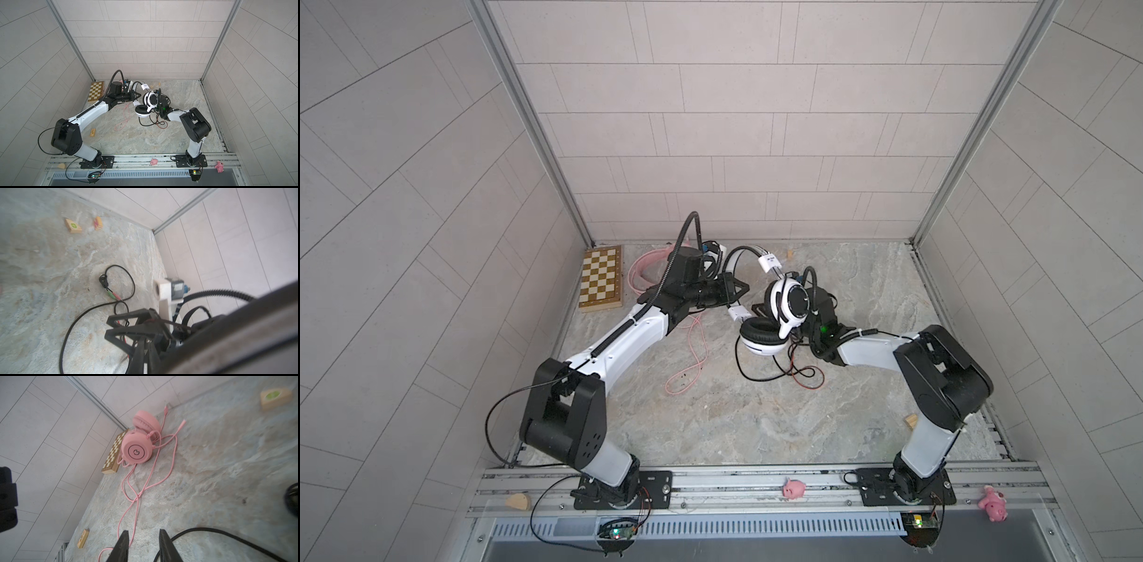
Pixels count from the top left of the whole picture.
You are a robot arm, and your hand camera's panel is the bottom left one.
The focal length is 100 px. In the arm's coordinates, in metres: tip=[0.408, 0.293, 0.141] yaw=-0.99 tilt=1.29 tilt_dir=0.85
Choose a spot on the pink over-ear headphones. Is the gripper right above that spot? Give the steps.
Pink over-ear headphones: pixel (137, 451)
Going straight down, the gripper lands at: (196, 550)
Offset right in the picture ≈ -0.078 m
Offset up in the picture ≈ 0.244 m
Picture right, in the arm's axes = (cos(yaw), sin(yaw)) = (cos(-0.99), sin(-0.99)) = (0.549, -0.836)
Picture up, in the arm's axes = (-sin(yaw), cos(yaw)) = (0.836, 0.549)
Move = offset right * picture right + offset up * picture up = -0.078 * (0.549, -0.836) + 0.244 * (0.836, 0.549) = (0.161, 0.199) m
Goal = tip + move = (0.408, 0.293) + (0.161, 0.199) = (0.569, 0.492) m
Length of the move = sqrt(0.161^2 + 0.199^2) = 0.256 m
Lined up (within 0.02 m)? 0.256 >= 0.02, so no
